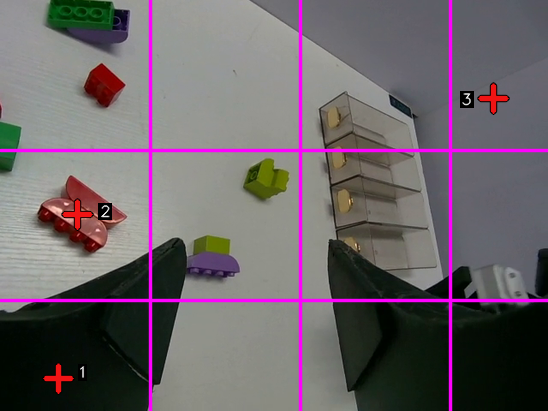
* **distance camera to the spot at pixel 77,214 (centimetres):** 30.8
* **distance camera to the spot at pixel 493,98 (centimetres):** 83.4
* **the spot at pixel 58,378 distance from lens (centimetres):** 6.3
